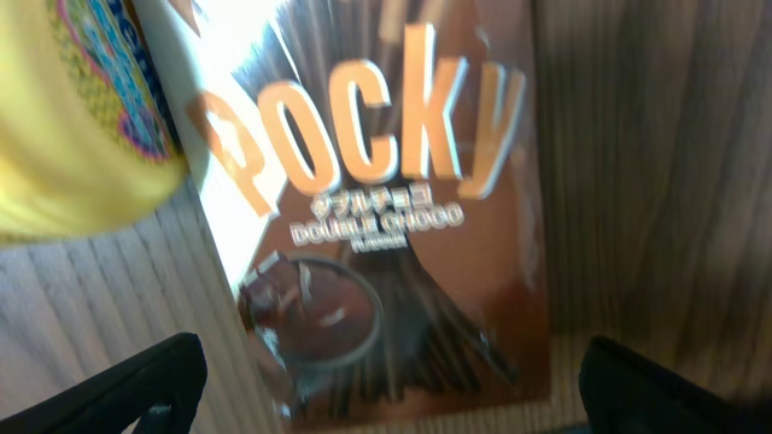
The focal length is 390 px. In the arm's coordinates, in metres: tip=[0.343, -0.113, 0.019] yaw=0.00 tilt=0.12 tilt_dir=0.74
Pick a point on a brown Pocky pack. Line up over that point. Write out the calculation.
Brown Pocky pack: at (352, 101)
Spot straight below the gripper: (385, 356)
Gap right in the picture ≈ -0.007 m
Gap up in the picture ≈ 0.060 m
Picture right, in the arm's axes = (cos(yaw), sin(yaw)) = (cos(0.00), sin(0.00)) = (1.000, 0.000)
Picture up, in the arm's axes = (-sin(yaw), cos(yaw)) = (0.000, 1.000)
Move = gap right · picture right + gap up · picture up = -0.007 · (1.000, 0.000) + 0.060 · (0.000, 1.000) = (-0.007, 0.060) m
Goal = tip + move = (0.343, -0.113) + (-0.007, 0.060) = (0.336, -0.053) m
Distance to move = √((-0.007)² + 0.060²) = 0.060 m
Lined up before the move (within 0.02 m)? 0.060 ≥ 0.02, so no
